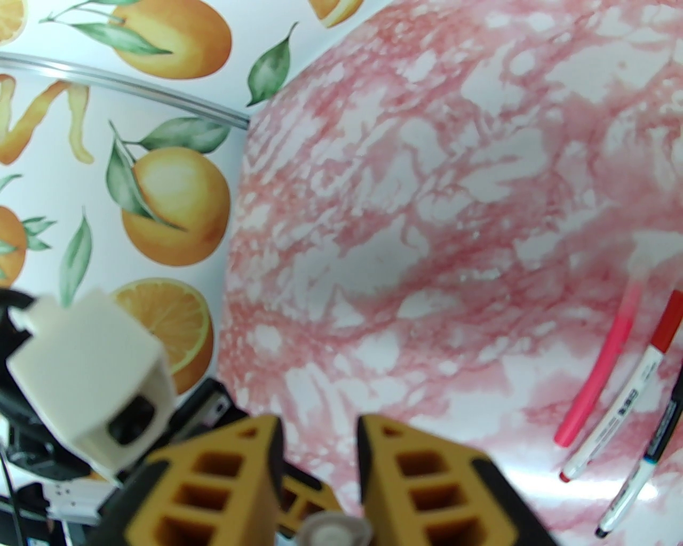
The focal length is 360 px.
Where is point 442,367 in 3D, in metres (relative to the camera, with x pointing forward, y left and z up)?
(0.276, -0.102, -0.092)

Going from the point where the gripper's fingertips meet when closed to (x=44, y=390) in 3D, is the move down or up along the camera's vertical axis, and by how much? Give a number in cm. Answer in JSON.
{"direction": "up", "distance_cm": 1.7}

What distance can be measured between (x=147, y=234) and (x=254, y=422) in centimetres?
72.2

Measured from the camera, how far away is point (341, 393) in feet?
1.21

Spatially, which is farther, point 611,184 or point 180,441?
point 611,184

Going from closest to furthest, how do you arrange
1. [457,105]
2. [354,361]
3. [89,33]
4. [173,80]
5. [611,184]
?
[611,184], [457,105], [354,361], [89,33], [173,80]

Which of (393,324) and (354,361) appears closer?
(393,324)

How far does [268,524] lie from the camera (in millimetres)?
64

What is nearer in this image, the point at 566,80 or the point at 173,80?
the point at 566,80

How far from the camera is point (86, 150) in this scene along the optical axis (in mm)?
624

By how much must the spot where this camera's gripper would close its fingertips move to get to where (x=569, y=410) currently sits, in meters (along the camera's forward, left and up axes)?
(0.086, -0.167, -0.055)

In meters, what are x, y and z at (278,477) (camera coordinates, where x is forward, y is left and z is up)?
(0.083, 0.011, -0.060)

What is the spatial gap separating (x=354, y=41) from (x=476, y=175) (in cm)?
34.3

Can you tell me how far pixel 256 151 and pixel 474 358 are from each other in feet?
1.95

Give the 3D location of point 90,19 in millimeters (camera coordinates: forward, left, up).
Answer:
(447, 450, 465)

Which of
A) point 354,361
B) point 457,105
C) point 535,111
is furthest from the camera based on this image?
point 354,361

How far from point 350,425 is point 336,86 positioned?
46.4cm

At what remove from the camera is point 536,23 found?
227 mm

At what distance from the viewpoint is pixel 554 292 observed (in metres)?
0.21

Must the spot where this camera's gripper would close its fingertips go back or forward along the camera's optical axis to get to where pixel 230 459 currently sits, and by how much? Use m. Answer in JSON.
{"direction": "back", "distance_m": 0.020}

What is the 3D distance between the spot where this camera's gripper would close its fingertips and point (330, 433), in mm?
320

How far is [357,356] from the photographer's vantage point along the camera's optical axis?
36.1cm

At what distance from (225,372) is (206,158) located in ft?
1.61

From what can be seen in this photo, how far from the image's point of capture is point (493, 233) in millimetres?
260

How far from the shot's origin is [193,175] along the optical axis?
0.78 metres

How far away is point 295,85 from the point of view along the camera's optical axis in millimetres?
618

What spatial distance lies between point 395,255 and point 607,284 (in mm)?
209
